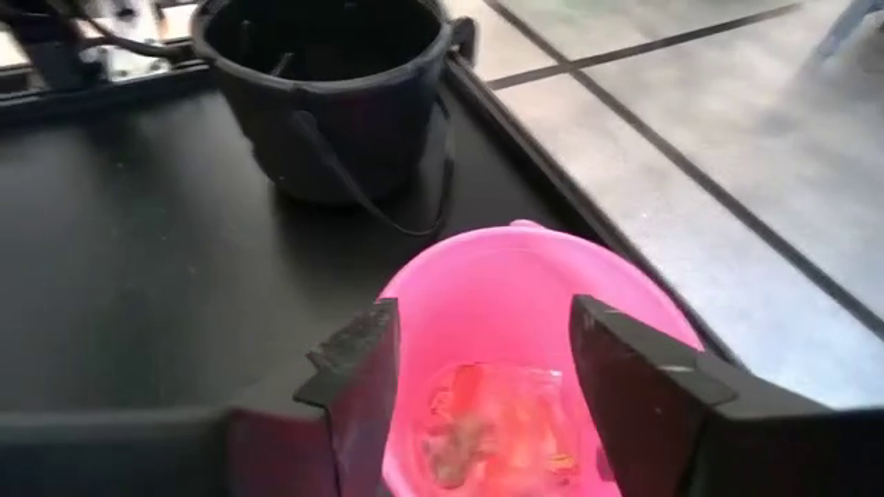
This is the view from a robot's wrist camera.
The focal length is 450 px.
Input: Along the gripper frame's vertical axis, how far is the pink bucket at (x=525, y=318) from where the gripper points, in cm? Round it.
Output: down by 8
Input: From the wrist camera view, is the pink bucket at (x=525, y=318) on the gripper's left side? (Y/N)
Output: N
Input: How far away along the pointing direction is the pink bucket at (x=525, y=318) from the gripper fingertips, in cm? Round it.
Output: 14
